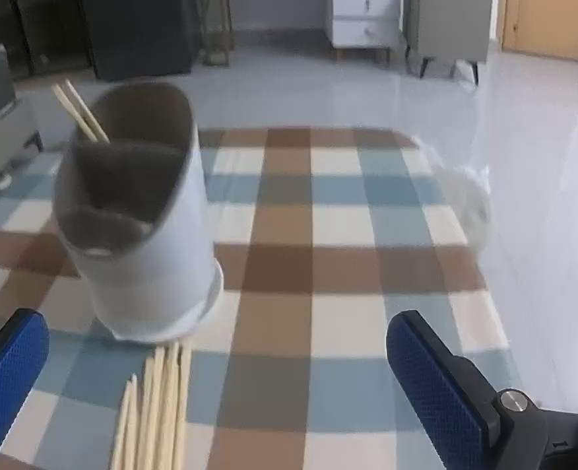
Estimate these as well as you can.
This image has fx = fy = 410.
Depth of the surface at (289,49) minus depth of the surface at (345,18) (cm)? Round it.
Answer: ~36 cm
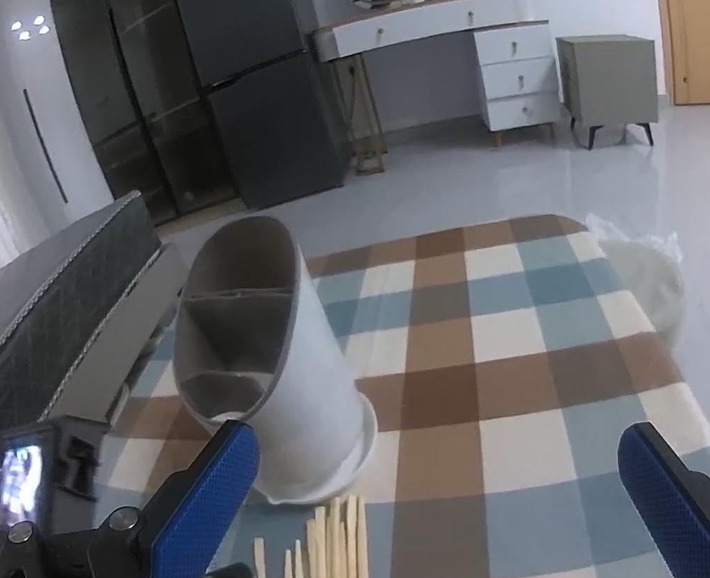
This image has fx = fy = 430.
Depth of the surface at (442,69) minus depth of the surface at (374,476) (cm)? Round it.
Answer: ~175 cm
